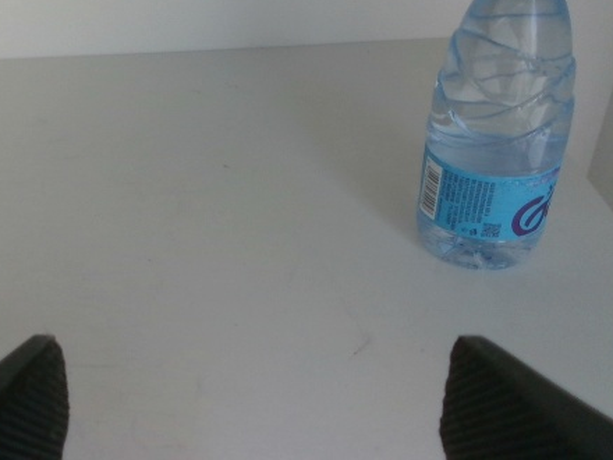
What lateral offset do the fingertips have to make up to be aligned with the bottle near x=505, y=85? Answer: right by 117 mm
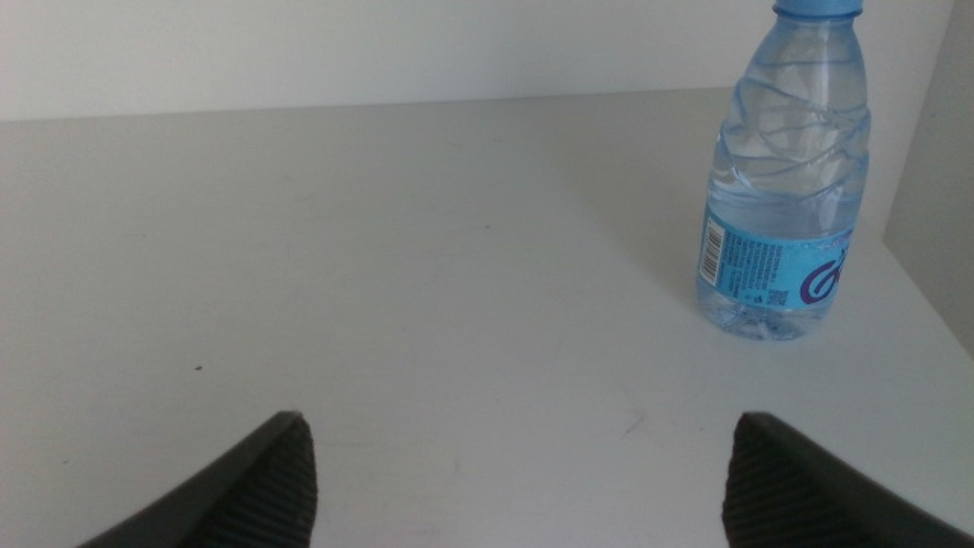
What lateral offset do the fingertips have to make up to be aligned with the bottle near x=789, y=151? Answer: right by 116 mm
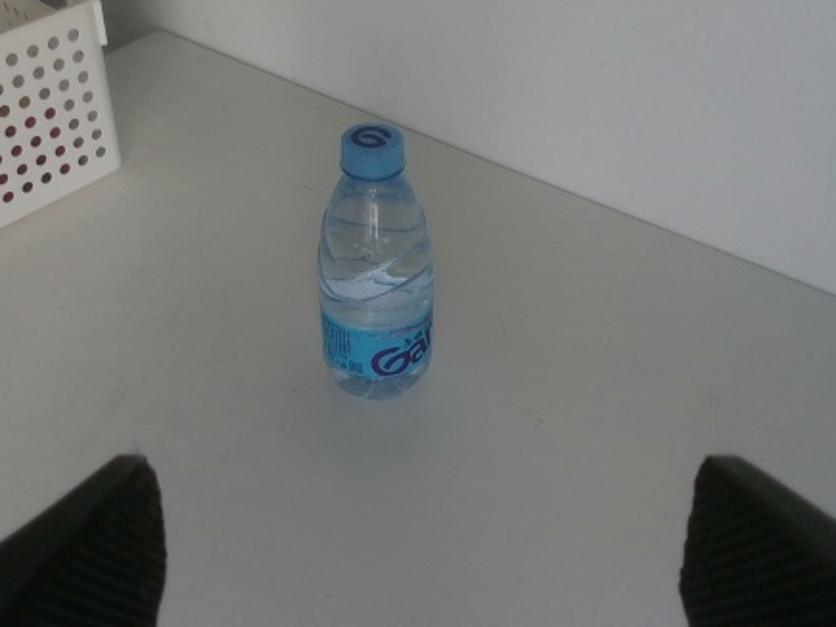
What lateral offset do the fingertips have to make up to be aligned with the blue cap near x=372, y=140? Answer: left by 13 mm
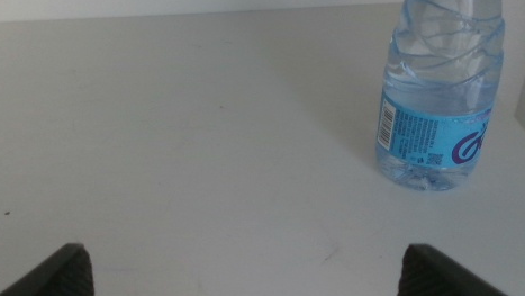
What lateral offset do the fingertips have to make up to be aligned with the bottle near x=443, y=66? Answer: right by 117 mm
